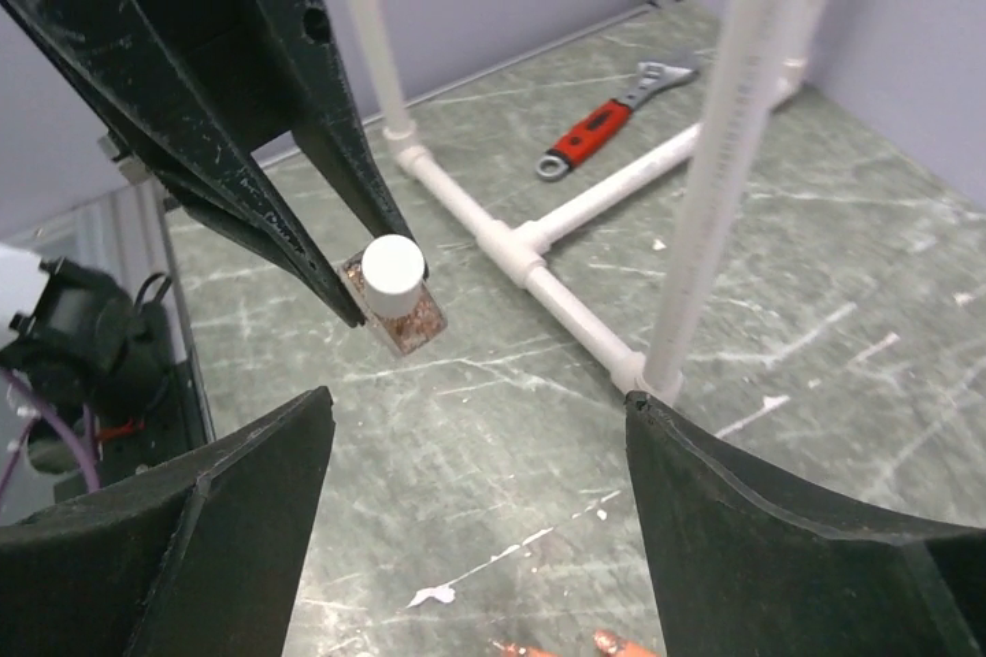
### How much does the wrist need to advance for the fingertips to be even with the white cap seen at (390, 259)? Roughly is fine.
3 centimetres.

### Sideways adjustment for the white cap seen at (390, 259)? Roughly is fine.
Left 2 centimetres.

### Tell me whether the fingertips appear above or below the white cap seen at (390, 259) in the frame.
Below.

